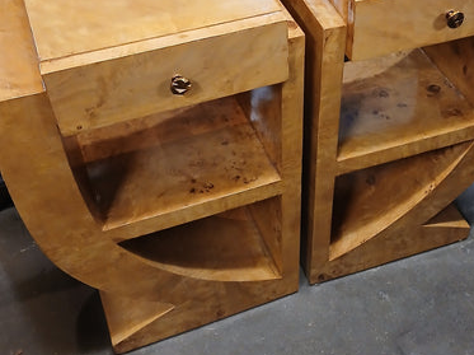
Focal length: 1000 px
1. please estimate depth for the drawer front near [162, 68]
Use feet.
3.9 feet
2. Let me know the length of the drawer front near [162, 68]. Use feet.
1.0 feet
